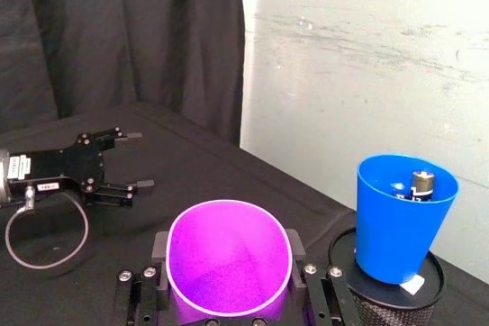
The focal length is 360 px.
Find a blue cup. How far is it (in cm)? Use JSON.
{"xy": [397, 228], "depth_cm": 23.4}
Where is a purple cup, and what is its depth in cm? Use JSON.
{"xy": [230, 258], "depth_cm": 17.3}
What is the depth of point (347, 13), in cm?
73.7
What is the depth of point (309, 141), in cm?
91.7
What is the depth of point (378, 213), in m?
0.239
